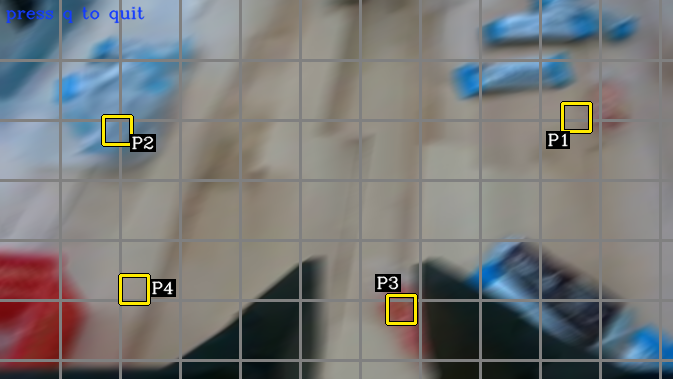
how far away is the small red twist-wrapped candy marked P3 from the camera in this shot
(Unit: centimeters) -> 27.3
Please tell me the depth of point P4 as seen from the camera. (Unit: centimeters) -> 29.4
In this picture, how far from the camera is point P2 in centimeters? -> 34.9
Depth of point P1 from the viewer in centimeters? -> 36.0
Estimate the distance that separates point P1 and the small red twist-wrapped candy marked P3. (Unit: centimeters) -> 22.6
